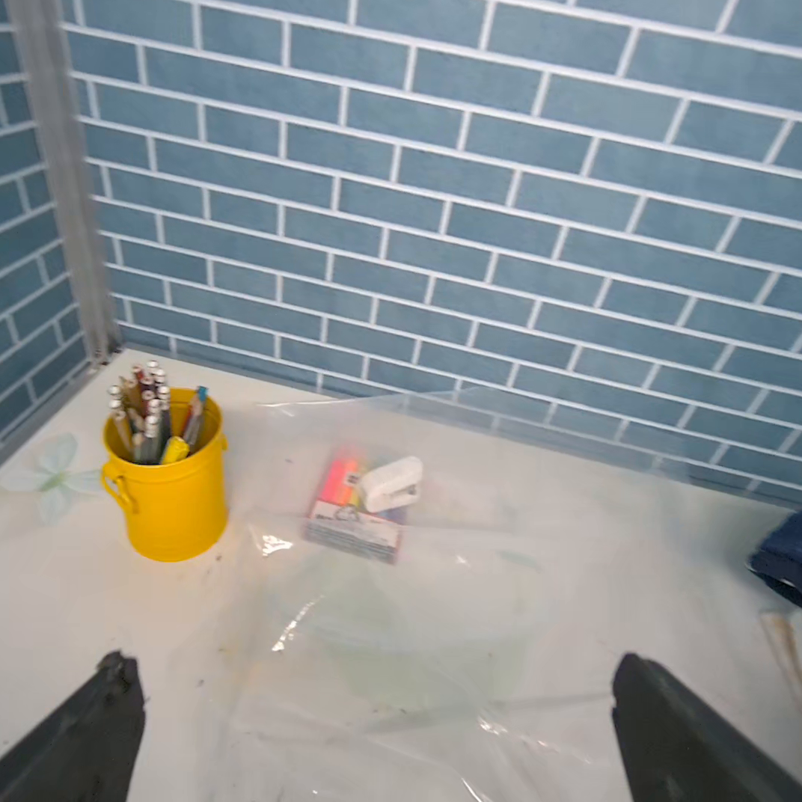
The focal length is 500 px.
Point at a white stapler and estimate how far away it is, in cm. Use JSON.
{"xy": [387, 483], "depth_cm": 53.5}
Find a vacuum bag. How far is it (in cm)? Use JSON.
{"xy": [412, 643], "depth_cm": 42.1}
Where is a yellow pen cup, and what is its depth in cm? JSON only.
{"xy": [168, 494], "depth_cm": 40.2}
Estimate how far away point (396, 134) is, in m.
0.479
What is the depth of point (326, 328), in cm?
61.7
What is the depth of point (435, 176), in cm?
49.6
